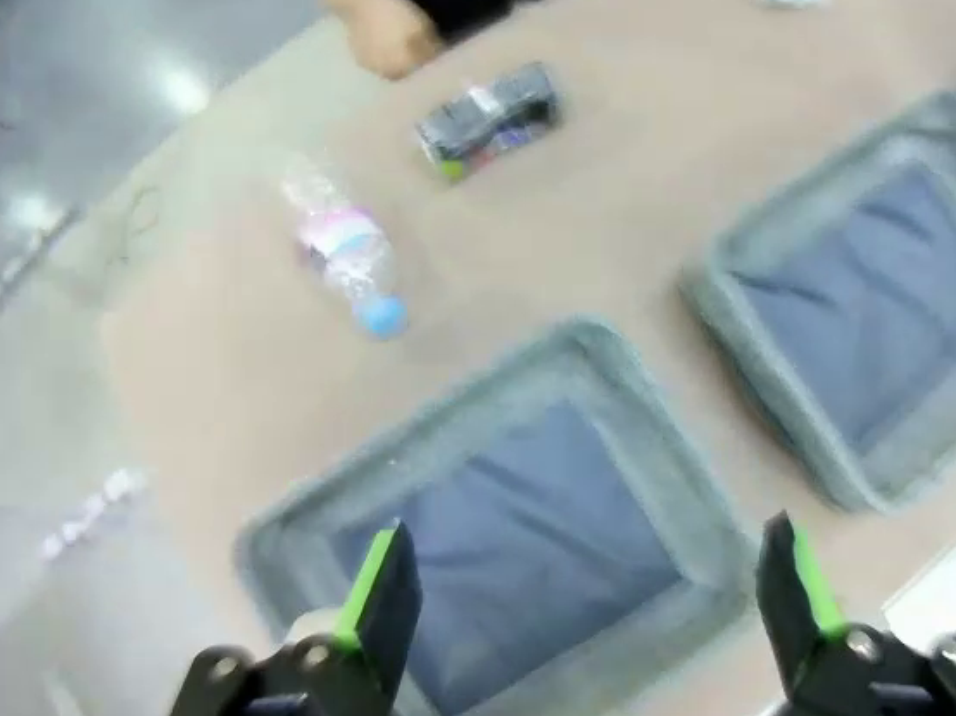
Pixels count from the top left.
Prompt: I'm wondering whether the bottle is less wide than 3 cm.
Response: Nope

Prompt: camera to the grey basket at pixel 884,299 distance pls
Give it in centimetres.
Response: Around 43.8 cm

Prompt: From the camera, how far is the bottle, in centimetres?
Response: Around 42.0 cm

